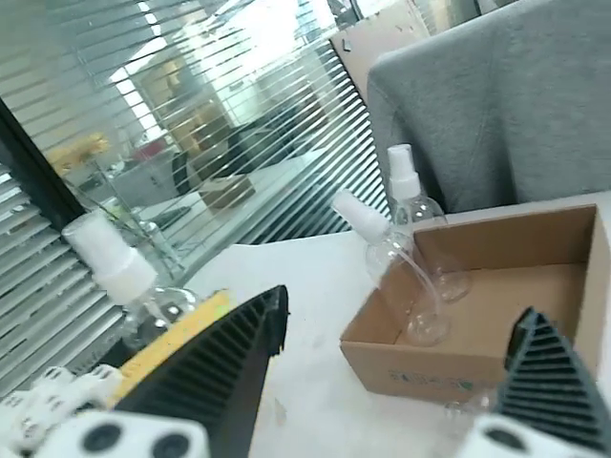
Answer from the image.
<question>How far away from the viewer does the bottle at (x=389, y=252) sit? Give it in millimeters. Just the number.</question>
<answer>319</answer>
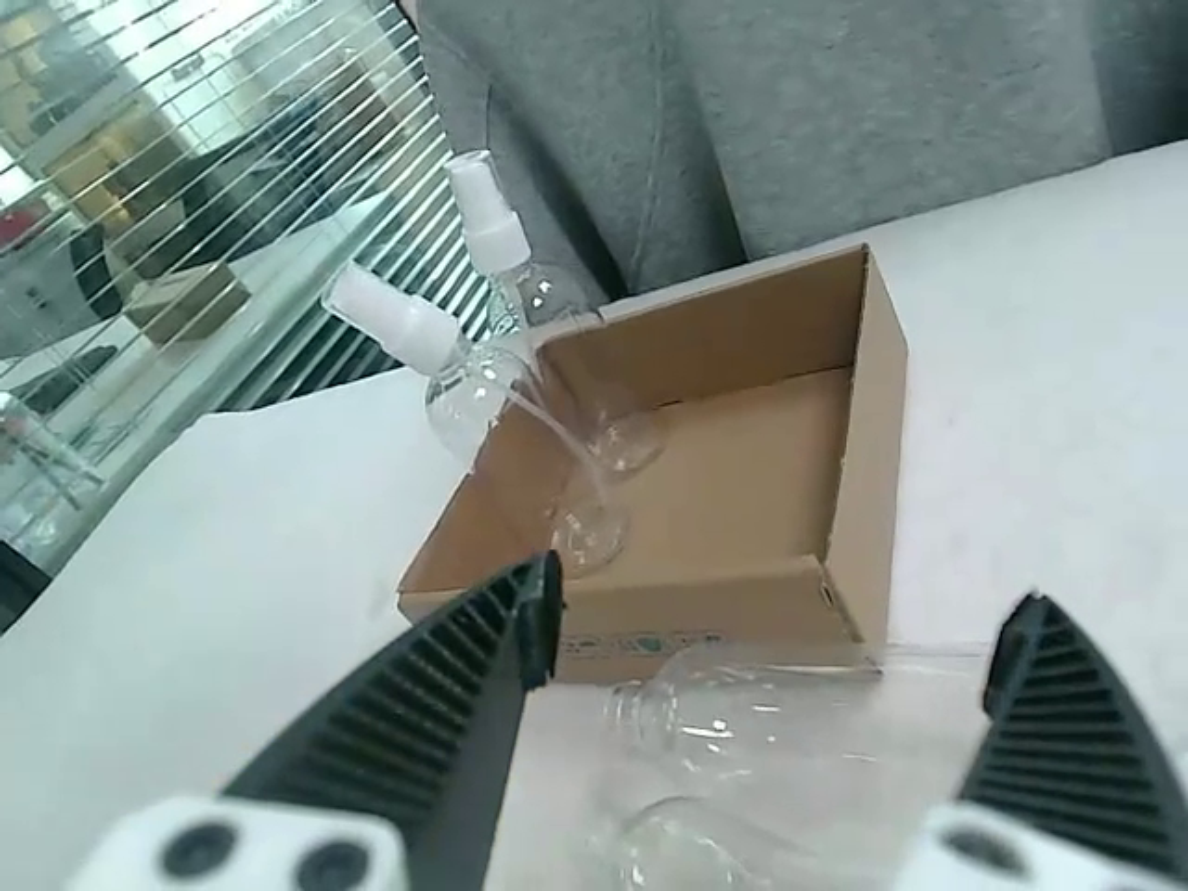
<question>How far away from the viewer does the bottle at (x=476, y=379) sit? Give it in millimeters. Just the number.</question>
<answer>287</answer>
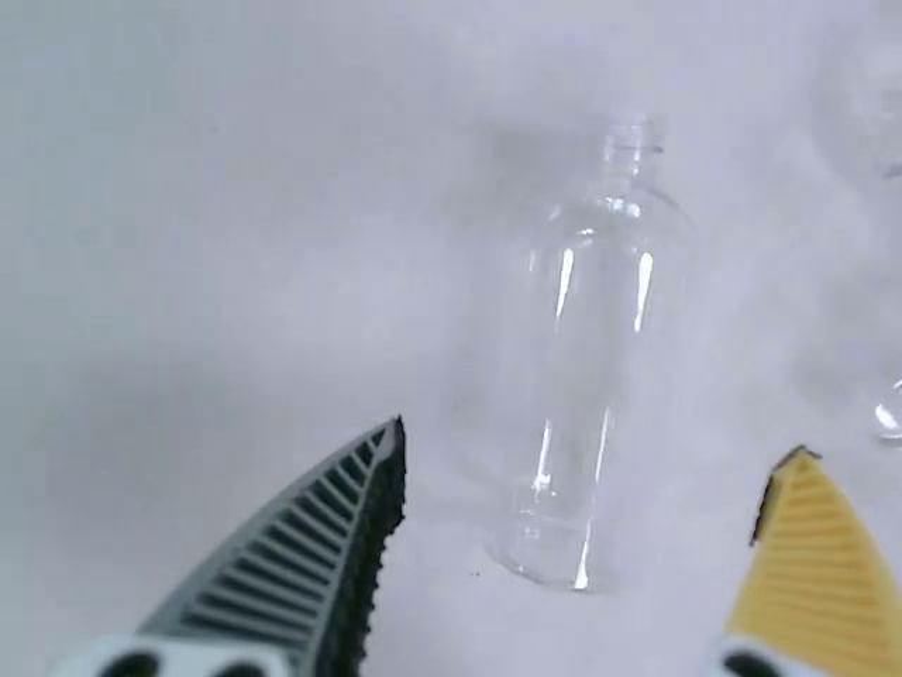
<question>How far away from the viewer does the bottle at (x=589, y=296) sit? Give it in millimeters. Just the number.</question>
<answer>182</answer>
